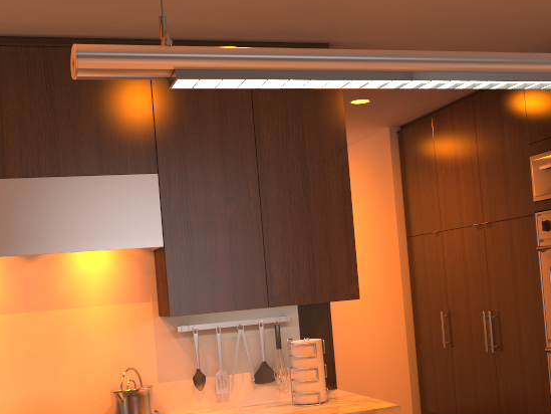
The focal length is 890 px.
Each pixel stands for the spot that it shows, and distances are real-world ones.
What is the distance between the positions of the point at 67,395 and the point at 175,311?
640 millimetres

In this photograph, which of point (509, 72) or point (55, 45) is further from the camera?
point (55, 45)

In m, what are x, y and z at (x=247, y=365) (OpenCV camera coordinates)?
(-0.13, 0.76, 4.27)

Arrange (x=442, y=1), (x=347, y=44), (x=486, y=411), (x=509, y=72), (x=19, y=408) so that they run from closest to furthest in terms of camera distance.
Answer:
1. (x=509, y=72)
2. (x=442, y=1)
3. (x=19, y=408)
4. (x=347, y=44)
5. (x=486, y=411)

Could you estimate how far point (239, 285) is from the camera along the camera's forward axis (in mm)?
3985

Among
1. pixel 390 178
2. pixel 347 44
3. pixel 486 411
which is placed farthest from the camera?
pixel 390 178

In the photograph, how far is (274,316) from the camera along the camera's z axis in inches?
170

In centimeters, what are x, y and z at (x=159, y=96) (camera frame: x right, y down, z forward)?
(-50, -47, 398)

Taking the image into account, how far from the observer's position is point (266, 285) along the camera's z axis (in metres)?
4.02

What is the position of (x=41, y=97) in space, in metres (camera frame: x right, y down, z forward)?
(-0.96, -0.45, 3.85)

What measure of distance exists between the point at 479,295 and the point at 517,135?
1113mm

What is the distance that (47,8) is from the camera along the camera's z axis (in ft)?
11.6

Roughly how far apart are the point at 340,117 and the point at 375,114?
6.58 feet

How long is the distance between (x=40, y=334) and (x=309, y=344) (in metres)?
1.19

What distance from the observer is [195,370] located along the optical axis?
4.20m

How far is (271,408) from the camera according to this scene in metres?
4.02

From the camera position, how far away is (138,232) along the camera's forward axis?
12.8 ft

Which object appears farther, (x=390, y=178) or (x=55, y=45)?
(x=390, y=178)

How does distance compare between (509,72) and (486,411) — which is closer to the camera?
(509,72)

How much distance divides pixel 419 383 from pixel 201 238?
124 inches

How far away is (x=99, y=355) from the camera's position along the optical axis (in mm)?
4090

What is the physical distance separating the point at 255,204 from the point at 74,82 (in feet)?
3.01

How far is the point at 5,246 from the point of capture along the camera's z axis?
3739 mm
